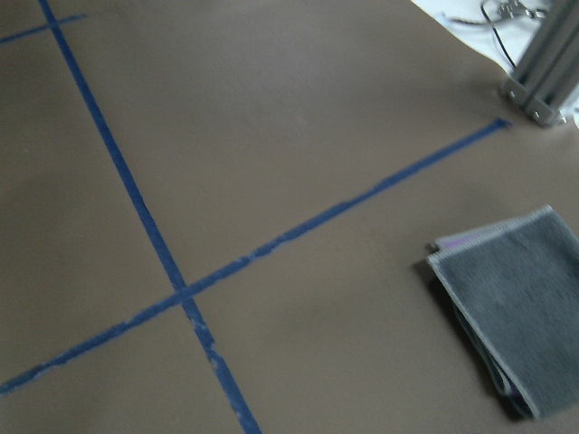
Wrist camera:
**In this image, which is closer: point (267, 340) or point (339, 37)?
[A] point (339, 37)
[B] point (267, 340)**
B

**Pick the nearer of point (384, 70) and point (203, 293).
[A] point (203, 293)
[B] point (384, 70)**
A

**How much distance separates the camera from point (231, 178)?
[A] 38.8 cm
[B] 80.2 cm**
A

